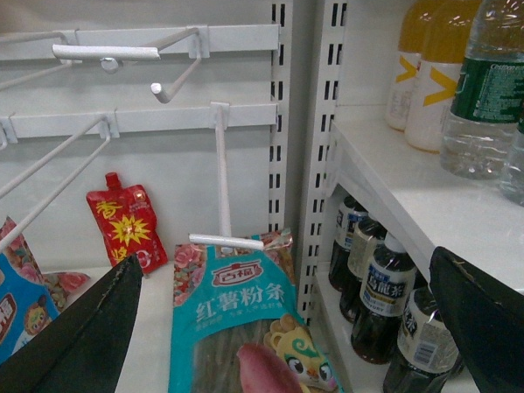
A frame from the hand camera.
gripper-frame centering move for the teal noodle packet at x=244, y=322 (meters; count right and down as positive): (-0.02, 0.29)
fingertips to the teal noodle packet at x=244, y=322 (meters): 0.37
